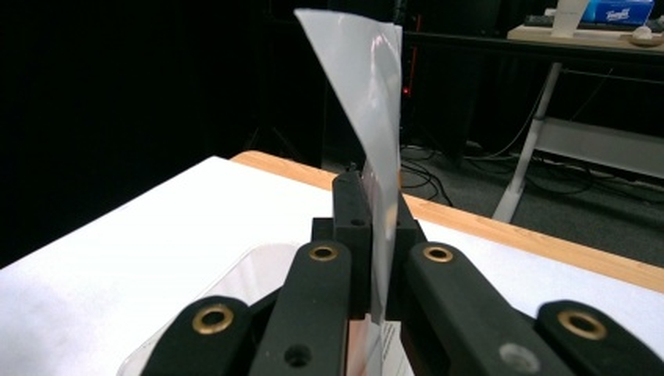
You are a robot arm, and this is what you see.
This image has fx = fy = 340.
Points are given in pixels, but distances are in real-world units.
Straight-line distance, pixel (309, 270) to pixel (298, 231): 33.5 centimeters.
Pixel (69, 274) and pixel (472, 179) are 170.1 centimeters apart.
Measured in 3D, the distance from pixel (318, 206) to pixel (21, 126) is 81.8 centimeters.
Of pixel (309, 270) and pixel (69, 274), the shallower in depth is pixel (309, 270).
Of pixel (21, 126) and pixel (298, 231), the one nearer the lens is pixel (298, 231).
